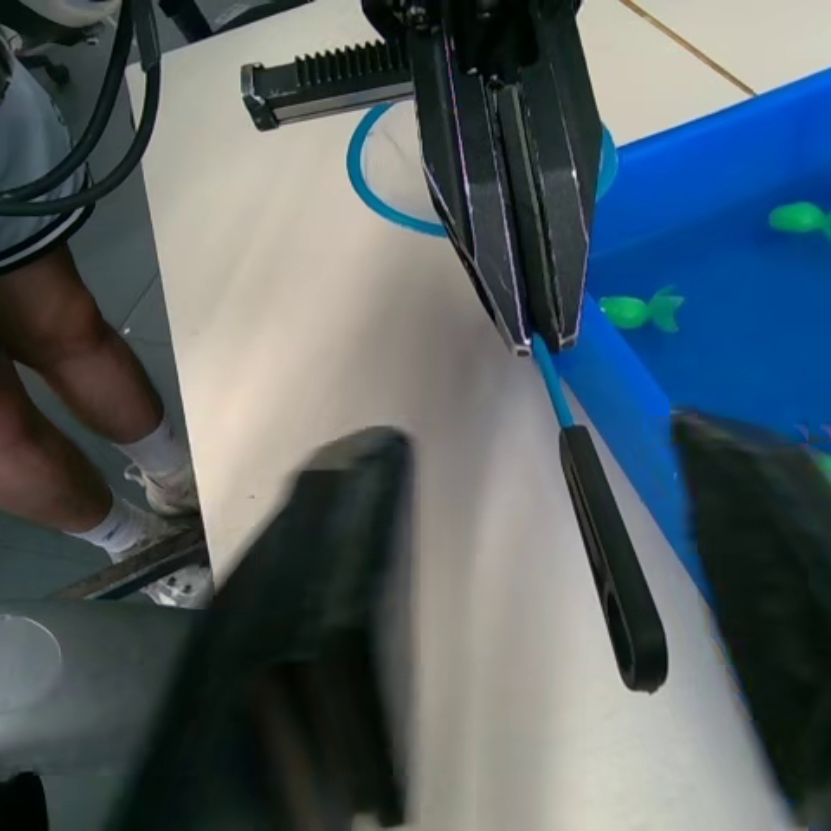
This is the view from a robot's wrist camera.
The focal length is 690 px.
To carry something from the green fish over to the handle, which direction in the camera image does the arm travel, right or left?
left
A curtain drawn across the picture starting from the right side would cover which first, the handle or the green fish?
the green fish
